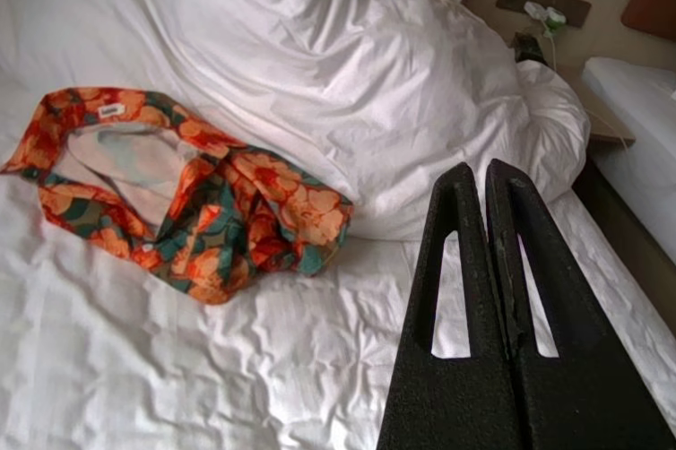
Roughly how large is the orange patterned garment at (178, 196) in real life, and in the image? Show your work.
True size ≈ 44.1 cm
Edge pixels: (32, 118), (318, 271)
Apparent size = sqrt((318 - 32)^2 + (271 - 118)^2) = 324 px
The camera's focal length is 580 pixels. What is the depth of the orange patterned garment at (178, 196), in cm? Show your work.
Depth = focal length * true size / apparent size = 580 * 44.1 / 324 = 78.9 cm
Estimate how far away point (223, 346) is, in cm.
69.4
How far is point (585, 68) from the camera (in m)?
2.015
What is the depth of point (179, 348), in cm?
67.1
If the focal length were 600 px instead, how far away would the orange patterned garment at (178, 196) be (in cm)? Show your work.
Depth = focal length * true size / apparent size = 600 * 44.1 / 324 = 81.7 cm
